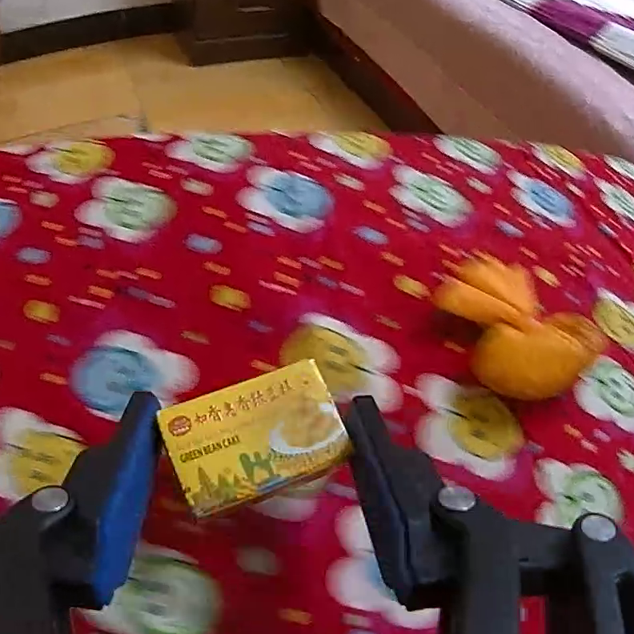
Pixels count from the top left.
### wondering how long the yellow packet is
0.039 m

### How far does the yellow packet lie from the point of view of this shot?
0.106 m

